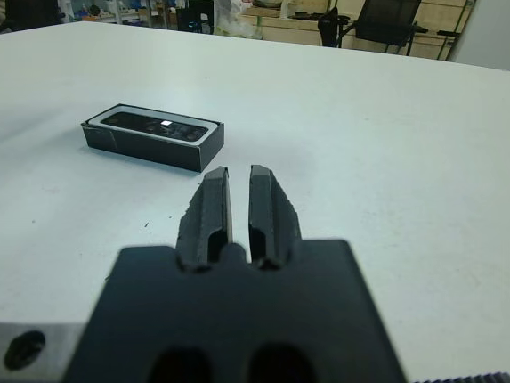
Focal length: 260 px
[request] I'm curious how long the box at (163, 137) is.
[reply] Physically, the box at (163, 137) is about 117 mm in length.
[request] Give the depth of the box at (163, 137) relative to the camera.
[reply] From where the picture was taken, the box at (163, 137) is about 209 mm away.
